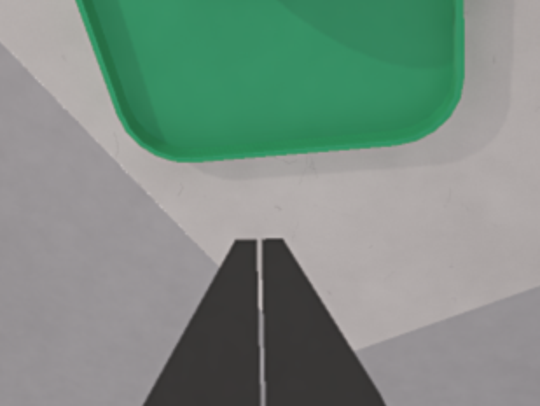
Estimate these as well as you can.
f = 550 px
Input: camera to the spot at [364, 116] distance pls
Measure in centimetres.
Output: 21.6
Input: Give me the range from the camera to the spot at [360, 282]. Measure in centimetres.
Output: 27.6
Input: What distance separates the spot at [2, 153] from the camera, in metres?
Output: 1.418
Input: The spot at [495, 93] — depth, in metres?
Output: 0.206
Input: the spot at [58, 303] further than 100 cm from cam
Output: yep
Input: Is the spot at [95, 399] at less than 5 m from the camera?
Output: yep
